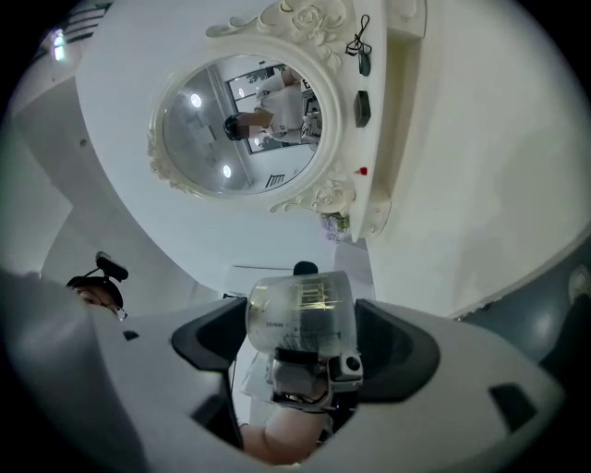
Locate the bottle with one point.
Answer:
(300, 309)

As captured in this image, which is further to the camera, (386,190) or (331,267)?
(331,267)

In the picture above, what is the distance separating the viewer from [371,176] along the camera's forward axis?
0.28 metres

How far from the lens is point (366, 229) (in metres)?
0.43

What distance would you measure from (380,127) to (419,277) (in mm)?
303

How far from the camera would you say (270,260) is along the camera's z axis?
1.09 m

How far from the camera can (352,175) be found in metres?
0.40

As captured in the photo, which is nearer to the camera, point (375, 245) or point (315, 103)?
point (315, 103)

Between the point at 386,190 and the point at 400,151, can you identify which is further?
the point at 386,190

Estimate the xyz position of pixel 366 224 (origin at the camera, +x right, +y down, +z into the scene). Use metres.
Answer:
(0.215, -0.029, 0.408)

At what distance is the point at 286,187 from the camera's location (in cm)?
46.3

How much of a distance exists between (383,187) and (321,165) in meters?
0.20

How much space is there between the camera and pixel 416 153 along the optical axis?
0.20 meters

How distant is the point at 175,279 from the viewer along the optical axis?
3.38m

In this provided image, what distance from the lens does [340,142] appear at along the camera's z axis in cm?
32.3

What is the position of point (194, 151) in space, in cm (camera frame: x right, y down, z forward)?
(-37.9, -30.3, 39.9)

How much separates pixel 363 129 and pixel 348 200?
235 millimetres

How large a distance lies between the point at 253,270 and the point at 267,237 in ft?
1.96
